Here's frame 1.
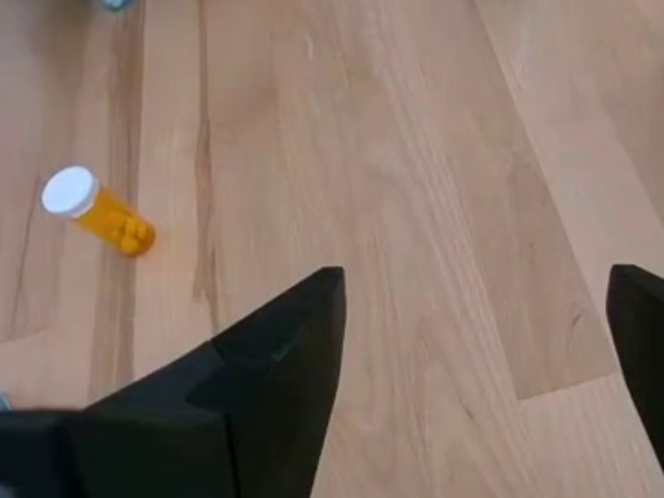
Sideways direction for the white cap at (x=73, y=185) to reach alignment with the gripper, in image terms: right.
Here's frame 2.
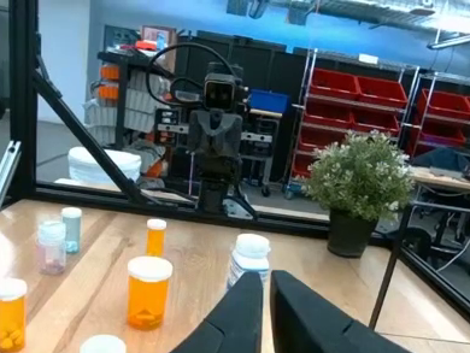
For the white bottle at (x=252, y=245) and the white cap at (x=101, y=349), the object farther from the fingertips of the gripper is the white bottle.
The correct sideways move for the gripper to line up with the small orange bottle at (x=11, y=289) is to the left.
